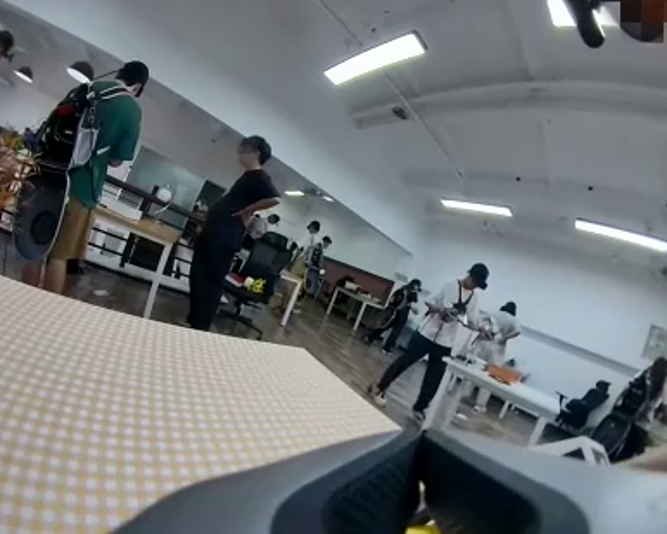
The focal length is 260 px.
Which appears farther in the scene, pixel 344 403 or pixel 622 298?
pixel 622 298

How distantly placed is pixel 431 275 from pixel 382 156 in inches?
96.99

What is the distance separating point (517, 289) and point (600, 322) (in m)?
1.47

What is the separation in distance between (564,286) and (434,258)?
2528 millimetres

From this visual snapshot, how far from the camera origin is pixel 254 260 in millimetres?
3022

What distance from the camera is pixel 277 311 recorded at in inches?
174.37

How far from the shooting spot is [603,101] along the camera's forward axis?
4.424 ft

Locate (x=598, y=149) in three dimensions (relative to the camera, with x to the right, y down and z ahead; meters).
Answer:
(2.683, -1.416, 1.773)

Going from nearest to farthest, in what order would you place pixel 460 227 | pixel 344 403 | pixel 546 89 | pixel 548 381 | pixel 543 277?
1. pixel 344 403
2. pixel 546 89
3. pixel 548 381
4. pixel 543 277
5. pixel 460 227

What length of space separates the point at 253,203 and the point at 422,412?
246.0 centimetres

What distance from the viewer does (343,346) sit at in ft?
12.31

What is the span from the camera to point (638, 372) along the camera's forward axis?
6.097 ft

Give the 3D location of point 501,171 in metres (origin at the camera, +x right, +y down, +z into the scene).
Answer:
(2.340, -1.475, 3.188)

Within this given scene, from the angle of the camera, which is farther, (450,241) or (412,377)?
(450,241)

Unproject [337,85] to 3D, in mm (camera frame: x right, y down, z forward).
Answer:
(-70, -2636, 3542)

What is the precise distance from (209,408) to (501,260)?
4755 mm

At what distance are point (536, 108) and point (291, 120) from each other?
305.5cm

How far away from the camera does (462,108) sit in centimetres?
255.2

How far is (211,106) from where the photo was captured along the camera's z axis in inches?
119.59

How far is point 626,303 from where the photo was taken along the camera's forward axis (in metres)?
2.26

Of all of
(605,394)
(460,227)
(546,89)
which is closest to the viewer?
(546,89)

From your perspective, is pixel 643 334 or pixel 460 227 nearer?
pixel 643 334

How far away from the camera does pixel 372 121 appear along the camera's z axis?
3.76 metres
